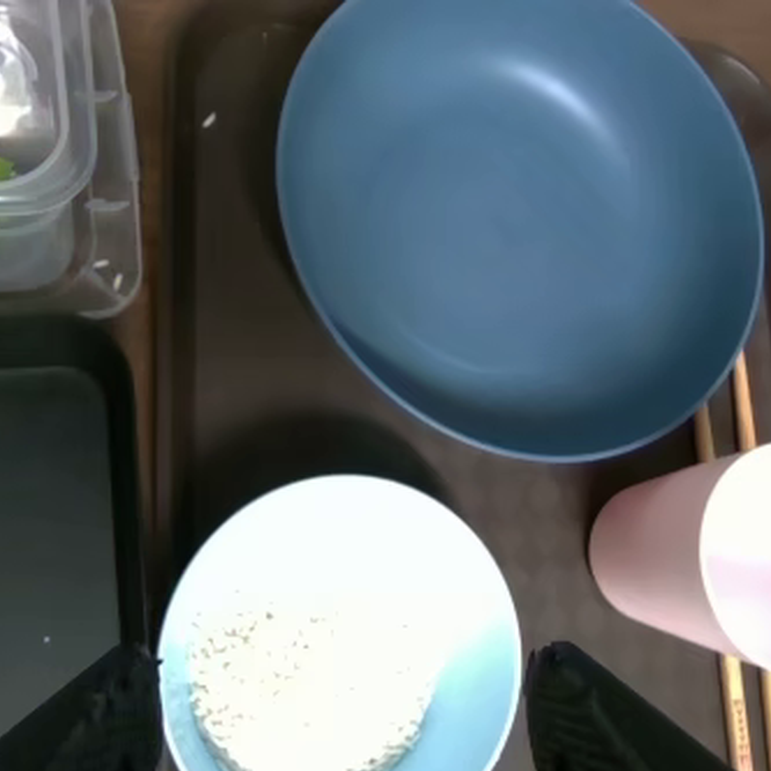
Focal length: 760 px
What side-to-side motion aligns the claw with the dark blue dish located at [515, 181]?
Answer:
Right by 7.8 centimeters.
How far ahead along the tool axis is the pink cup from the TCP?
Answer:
16.5 centimeters.
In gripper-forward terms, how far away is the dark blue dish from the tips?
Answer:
27.6 centimeters.
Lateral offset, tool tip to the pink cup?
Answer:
Right by 15.5 centimeters.
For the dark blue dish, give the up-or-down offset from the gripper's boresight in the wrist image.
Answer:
Up by 2.0 centimeters.
